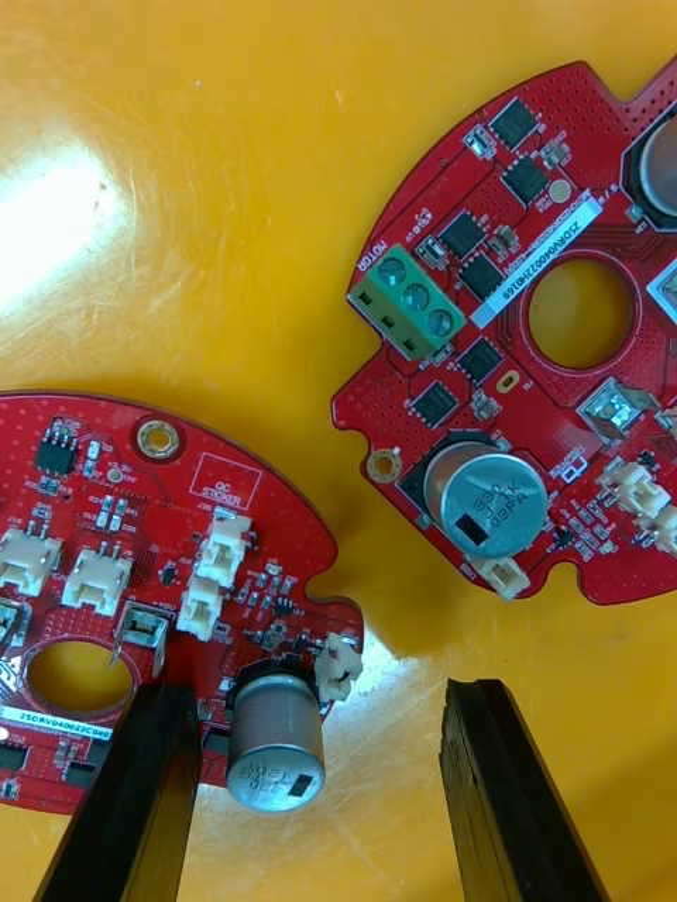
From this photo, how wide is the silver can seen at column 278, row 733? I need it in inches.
Roughly 0.6 inches.
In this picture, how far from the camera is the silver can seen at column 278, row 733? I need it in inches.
I'd say 3.5 inches.
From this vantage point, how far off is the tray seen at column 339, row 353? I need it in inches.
Roughly 3.8 inches from the viewpoint.
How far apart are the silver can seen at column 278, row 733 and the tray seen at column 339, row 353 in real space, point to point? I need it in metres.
Roughly 0.063 metres in a straight line.
